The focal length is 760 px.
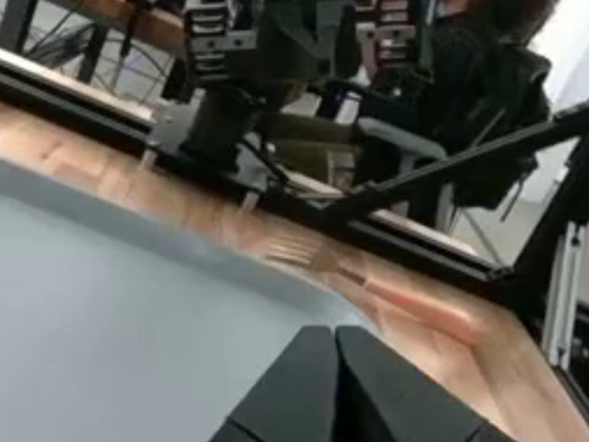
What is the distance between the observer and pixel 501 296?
2.637 ft

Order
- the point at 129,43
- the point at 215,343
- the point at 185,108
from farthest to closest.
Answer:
the point at 129,43 → the point at 185,108 → the point at 215,343

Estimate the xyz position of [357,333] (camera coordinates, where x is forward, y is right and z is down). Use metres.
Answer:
(0.105, 0.009, 0.016)

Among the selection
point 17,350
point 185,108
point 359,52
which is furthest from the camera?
point 185,108

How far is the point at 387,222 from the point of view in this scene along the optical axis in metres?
0.824

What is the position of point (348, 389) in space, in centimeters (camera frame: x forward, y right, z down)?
(8.6, 0.6, 1.9)

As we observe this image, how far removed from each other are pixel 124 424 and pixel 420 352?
11.98 inches

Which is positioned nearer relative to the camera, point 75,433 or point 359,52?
point 75,433

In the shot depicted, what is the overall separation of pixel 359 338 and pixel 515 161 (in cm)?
72.4

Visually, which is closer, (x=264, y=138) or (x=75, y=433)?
(x=75, y=433)

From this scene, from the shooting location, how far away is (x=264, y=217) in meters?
0.748

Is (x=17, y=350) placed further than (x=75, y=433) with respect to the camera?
Yes

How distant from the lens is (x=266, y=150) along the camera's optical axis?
30.97 inches

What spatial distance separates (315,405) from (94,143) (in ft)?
2.261

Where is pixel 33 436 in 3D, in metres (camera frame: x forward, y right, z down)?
(0.341, -0.120, 0.099)

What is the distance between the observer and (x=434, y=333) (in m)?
0.665

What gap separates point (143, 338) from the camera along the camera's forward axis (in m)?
0.456

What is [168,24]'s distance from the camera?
171.1 cm

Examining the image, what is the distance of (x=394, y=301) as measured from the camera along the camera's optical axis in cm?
69.2

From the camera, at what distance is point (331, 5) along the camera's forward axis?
565 millimetres

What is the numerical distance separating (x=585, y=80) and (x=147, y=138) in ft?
16.279

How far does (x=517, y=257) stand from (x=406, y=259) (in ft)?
0.412

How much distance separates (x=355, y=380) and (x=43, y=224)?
0.482 metres
